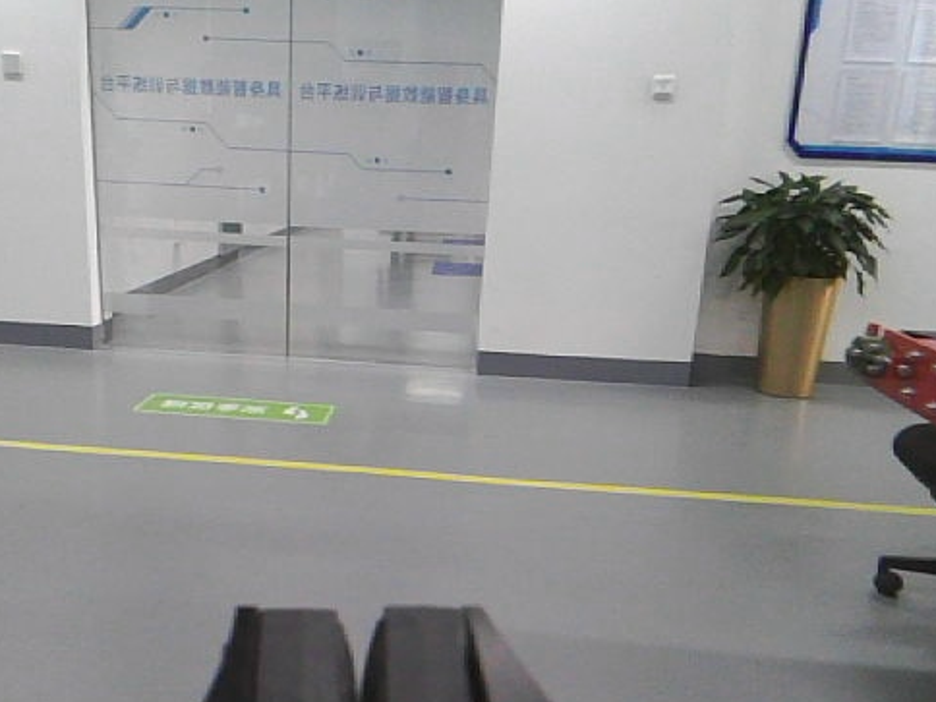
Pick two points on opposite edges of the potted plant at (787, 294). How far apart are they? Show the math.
True size ≈ 91.9 cm
Opposite edges: (768, 391), (812, 177)
Size in the image = √((812 − 768)² + (391 − 177)²) = 218 px
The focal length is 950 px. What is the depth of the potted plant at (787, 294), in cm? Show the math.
Distance from the camera = focal length × true size / size in the image = 950 × 91.9 / 218 = 400.5 cm
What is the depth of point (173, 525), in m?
2.584
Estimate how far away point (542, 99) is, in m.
4.101
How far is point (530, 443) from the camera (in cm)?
340.2
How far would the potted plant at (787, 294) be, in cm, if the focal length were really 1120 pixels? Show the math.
Distance from the camera = focal length × true size / size in the image = 1120 × 91.9 / 218 = 472.1 cm
